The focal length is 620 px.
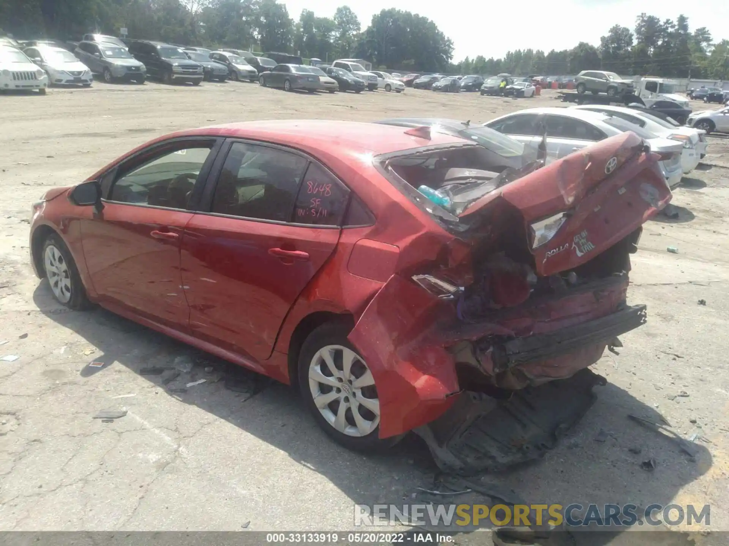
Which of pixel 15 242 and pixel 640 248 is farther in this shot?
pixel 640 248

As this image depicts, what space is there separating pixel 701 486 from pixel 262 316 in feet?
8.65

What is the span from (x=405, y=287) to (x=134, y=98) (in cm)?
2359

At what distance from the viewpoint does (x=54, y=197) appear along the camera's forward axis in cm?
541

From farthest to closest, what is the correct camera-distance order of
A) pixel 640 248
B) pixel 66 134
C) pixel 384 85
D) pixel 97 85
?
pixel 384 85, pixel 97 85, pixel 66 134, pixel 640 248

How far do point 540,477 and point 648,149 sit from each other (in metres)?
1.96

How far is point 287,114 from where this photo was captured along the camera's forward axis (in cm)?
2202

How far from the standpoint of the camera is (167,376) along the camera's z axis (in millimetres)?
4402

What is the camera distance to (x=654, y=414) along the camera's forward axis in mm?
4074

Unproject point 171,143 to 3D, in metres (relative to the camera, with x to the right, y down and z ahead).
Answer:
(-1.42, -0.95, 4.57)

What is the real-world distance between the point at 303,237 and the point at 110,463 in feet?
5.40

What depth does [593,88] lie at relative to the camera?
39969 mm

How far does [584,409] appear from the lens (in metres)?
3.90

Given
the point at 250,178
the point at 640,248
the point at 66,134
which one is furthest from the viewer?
the point at 66,134

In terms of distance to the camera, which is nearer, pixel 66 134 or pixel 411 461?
pixel 411 461

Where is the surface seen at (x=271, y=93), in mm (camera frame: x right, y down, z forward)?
(-4770, -9200, 31922)

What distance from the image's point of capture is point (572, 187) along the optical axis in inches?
124

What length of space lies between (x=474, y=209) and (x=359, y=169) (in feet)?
2.43

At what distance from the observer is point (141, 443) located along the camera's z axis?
364 cm

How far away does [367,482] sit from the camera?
3.35m

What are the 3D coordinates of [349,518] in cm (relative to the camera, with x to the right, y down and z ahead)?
(-8, 121, 307)

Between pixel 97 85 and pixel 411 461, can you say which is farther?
pixel 97 85

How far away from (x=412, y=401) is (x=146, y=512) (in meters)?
1.43
